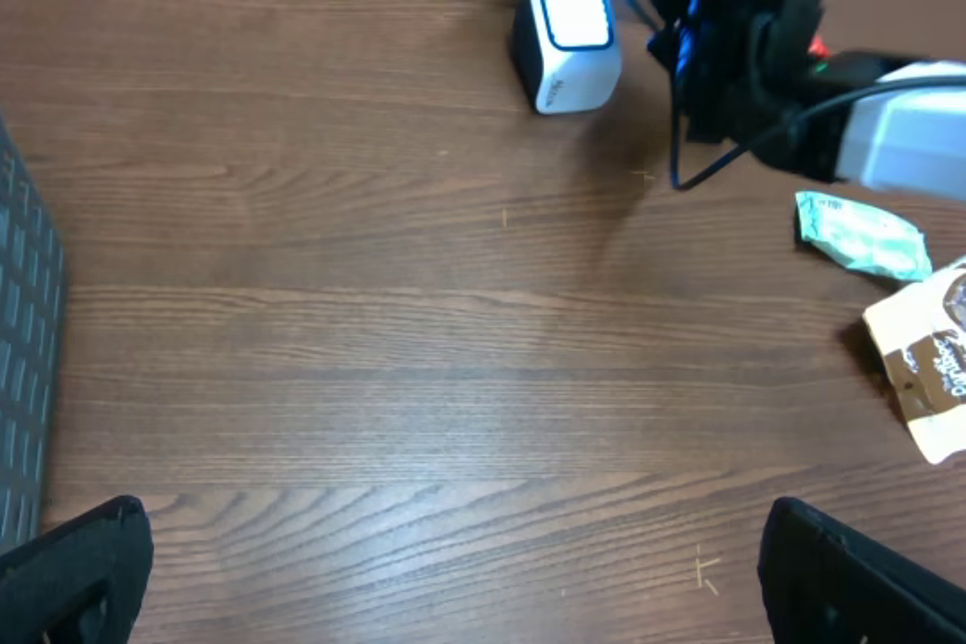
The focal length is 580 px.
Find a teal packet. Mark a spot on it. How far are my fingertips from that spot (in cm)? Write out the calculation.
Where the fingertips would meet: at (440, 528), depth ≈ 9.5 cm
Teal packet: at (859, 233), depth ≈ 58.5 cm
Forward = object depth - fingertip depth = 58.5 - 9.5 = 49.0 cm
Right of the fingertips ≈ 42.1 cm
Down from the fingertips ≈ -12.5 cm
Straight-line distance = sqrt(forward^2 + right^2 + down^2) = sqrt(49.0^2 + 42.1^2 + (-12.5)^2) = 65.8 cm
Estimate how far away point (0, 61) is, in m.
0.515
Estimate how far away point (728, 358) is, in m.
0.528
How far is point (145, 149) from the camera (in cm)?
50.6
